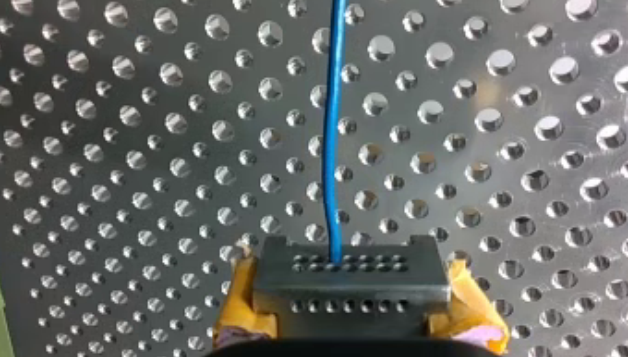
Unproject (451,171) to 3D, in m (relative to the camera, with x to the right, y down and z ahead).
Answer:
(0.051, -0.003, 0.205)

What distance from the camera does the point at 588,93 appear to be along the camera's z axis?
18.0 centimetres

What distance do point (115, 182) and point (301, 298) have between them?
6.55 inches

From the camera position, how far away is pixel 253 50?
0.674 feet

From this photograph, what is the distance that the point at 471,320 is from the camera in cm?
10.6

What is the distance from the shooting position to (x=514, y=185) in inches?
7.90

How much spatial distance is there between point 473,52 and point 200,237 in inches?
5.60

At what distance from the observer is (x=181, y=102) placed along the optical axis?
0.734 feet

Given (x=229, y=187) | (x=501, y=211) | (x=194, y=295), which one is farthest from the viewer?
(x=194, y=295)

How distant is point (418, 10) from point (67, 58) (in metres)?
0.140

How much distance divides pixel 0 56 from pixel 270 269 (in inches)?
7.23

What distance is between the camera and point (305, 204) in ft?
0.751

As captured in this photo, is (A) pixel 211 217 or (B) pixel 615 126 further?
(A) pixel 211 217

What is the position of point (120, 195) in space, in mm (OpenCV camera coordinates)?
(-86, 8, 254)

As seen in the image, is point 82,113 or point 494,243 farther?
point 82,113

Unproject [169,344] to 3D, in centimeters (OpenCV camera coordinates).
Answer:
(-7.6, 8.7, 29.2)

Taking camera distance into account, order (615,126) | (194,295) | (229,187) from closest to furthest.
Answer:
(615,126) → (229,187) → (194,295)

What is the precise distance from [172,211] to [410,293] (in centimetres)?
16.3

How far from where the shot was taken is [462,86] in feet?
0.629

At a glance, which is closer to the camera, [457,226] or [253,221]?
[457,226]

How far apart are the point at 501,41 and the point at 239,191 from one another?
119 mm

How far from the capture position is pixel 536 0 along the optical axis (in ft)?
0.565

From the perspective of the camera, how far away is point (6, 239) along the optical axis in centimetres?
28.8
